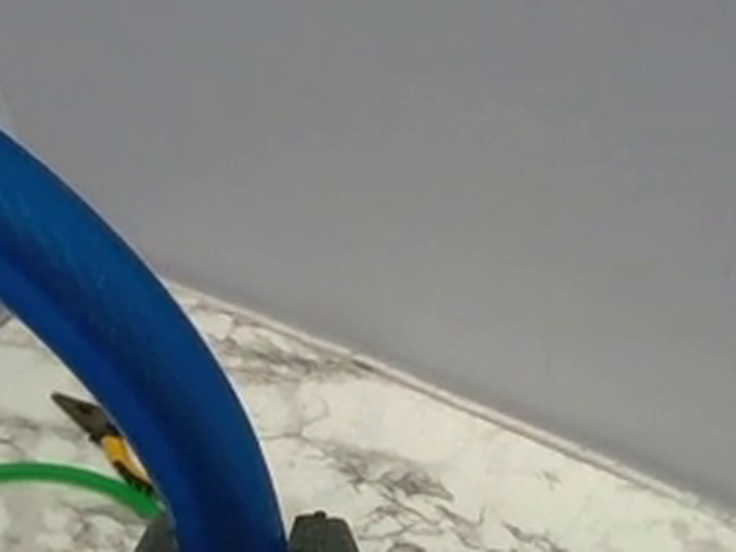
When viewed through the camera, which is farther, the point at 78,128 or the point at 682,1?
the point at 78,128

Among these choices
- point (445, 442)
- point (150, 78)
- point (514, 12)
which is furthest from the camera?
point (150, 78)

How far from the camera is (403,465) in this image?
2.440 feet

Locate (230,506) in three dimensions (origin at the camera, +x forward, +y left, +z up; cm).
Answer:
(10.9, 1.4, -2.4)

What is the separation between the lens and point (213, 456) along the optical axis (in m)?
0.11

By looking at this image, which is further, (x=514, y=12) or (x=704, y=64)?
(x=514, y=12)

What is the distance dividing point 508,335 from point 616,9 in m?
0.25

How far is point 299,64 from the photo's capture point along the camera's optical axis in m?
0.70

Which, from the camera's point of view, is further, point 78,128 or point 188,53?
point 78,128

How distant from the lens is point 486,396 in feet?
2.55

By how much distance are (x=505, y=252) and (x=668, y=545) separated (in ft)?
0.68

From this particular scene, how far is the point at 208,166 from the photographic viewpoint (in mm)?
824

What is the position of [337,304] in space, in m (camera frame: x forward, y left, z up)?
(0.823, 0.024, -0.023)

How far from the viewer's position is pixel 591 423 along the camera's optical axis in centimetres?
72.6

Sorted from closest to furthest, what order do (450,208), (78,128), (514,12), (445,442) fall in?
(514,12) → (450,208) → (445,442) → (78,128)

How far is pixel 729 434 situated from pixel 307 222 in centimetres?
32.4

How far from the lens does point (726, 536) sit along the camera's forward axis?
26.25 inches

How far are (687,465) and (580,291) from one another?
138 millimetres

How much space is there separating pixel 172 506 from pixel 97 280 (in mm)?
27

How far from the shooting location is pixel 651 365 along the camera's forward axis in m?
0.66

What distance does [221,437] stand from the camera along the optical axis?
10.8cm

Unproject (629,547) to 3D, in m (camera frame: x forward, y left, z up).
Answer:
(0.669, -0.163, -0.170)
